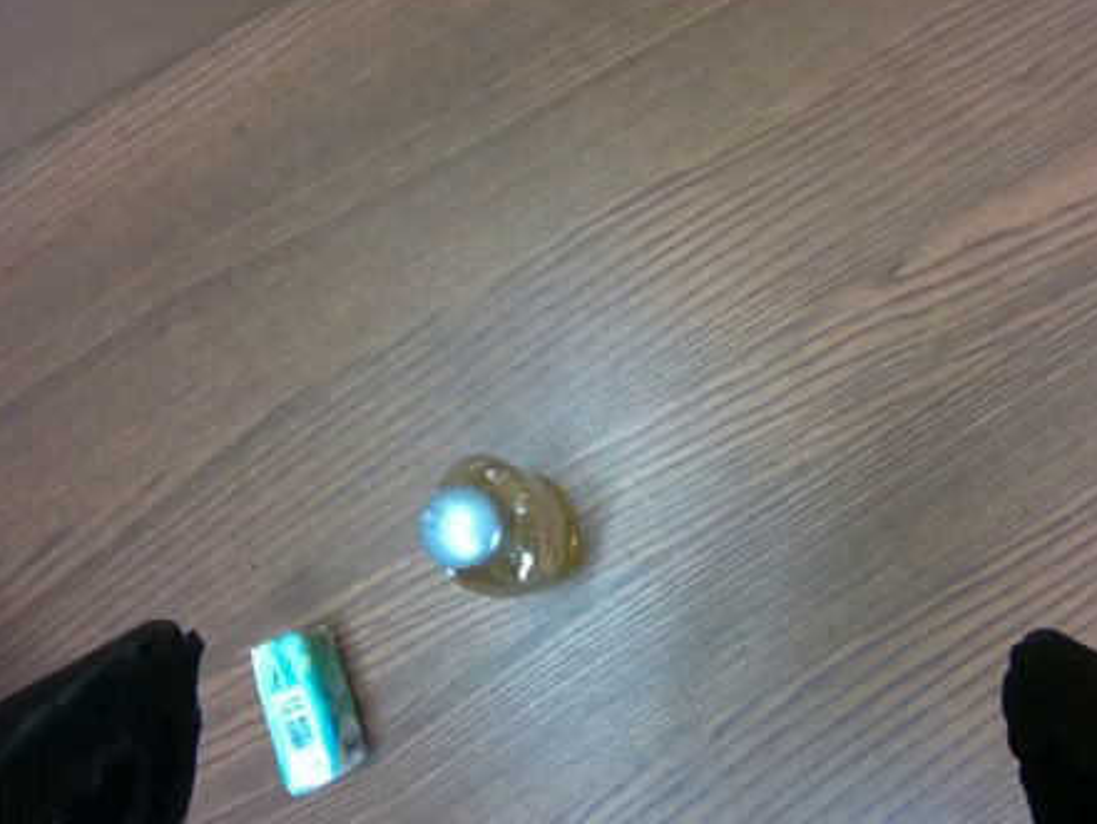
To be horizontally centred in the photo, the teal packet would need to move right.
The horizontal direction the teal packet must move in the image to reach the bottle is right.
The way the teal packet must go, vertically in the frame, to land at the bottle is up.
